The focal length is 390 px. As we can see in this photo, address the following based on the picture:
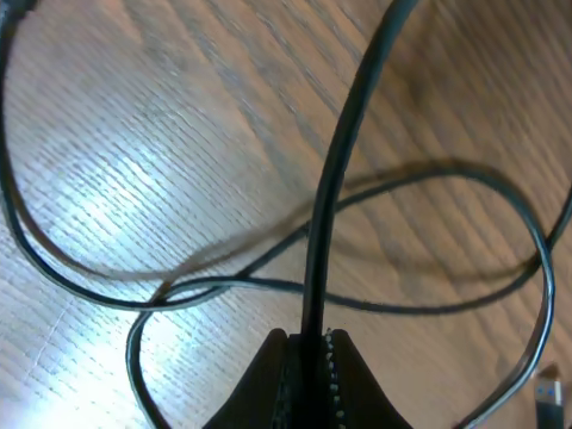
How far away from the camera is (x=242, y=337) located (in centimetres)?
20.3

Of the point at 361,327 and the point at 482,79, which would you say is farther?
the point at 361,327

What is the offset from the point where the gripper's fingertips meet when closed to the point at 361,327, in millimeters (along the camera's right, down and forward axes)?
(35, 26, 108)

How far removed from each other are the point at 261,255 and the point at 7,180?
117 millimetres

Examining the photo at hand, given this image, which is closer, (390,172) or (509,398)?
(390,172)

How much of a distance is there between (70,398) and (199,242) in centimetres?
11.6

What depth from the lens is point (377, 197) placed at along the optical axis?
7.18 inches

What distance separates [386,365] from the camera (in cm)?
21.0

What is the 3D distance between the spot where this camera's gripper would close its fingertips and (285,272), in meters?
0.098

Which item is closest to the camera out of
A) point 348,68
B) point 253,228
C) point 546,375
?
point 348,68

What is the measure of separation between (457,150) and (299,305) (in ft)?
0.354

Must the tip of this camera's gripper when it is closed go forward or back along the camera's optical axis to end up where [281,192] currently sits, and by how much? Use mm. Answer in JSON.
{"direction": "forward", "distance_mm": 86}

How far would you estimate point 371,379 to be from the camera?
2.70 inches

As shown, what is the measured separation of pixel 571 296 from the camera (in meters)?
0.200

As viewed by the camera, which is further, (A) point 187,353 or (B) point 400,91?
(A) point 187,353

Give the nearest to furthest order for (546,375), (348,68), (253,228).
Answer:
1. (348,68)
2. (253,228)
3. (546,375)

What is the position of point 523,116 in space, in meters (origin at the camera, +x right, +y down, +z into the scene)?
(0.110, -0.046, 0.172)

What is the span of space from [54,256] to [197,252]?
67mm

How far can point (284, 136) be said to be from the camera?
0.569ft

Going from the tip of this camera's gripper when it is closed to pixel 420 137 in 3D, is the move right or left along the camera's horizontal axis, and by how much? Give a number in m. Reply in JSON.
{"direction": "right", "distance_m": 0.057}

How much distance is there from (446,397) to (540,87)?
17.3cm

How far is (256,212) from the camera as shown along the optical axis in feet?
0.602

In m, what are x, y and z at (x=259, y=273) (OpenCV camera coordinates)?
(-0.013, 0.029, 0.193)

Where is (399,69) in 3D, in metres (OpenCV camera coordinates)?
(0.050, -0.063, 0.166)

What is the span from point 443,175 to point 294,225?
2.94 inches

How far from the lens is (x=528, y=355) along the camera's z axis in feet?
0.690

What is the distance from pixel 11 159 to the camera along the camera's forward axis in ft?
0.574
